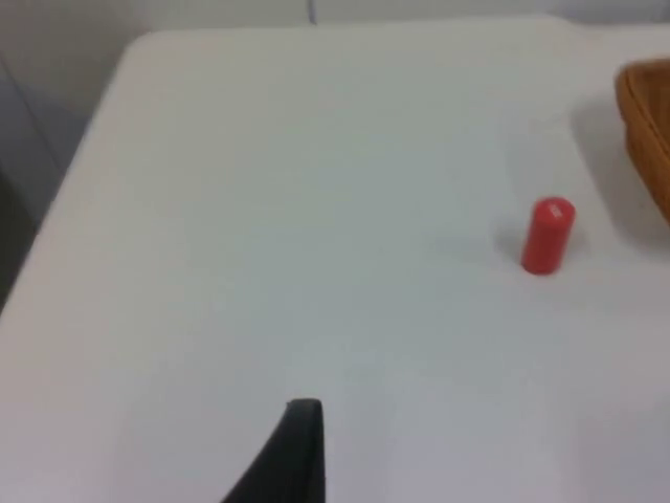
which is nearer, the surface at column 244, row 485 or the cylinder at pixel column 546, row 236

the surface at column 244, row 485

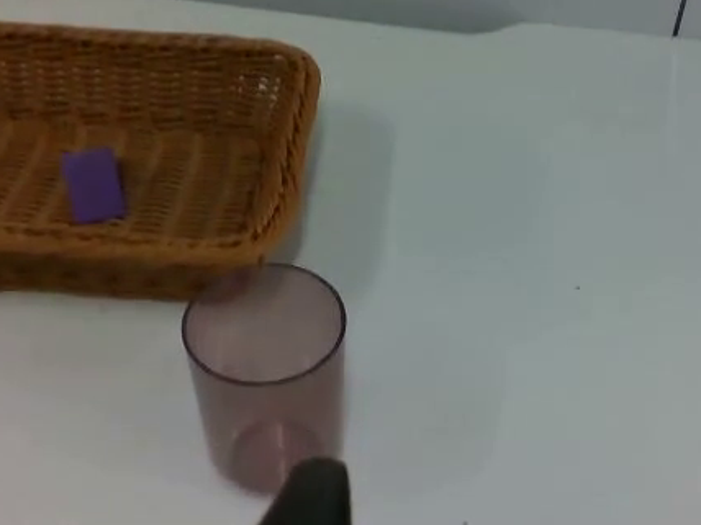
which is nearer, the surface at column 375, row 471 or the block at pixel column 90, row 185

the surface at column 375, row 471

